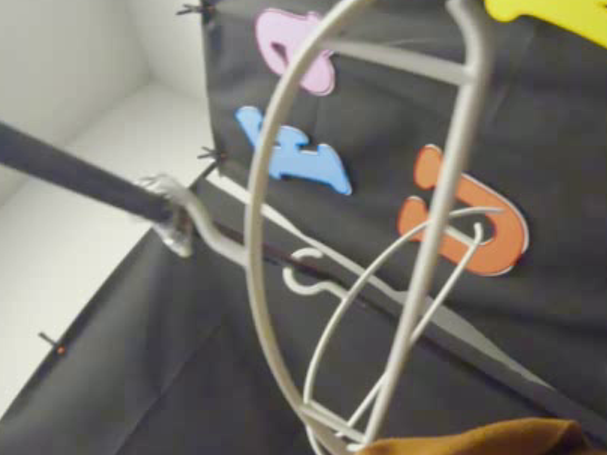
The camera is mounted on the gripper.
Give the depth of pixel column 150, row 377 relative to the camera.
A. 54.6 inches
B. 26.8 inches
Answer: A
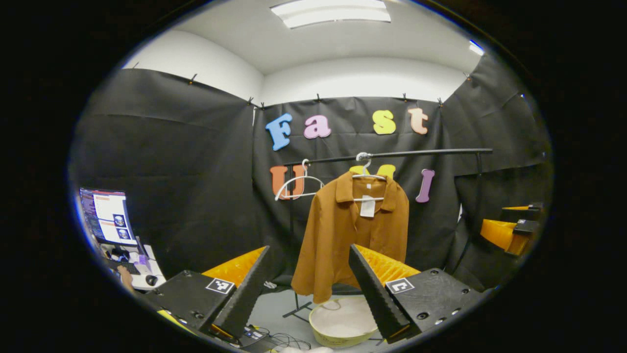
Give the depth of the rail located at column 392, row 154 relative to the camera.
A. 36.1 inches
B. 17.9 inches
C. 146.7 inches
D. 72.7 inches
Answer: B
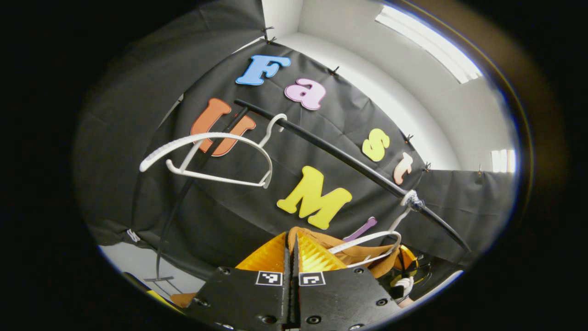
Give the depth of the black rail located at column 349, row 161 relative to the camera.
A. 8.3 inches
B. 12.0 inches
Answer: A
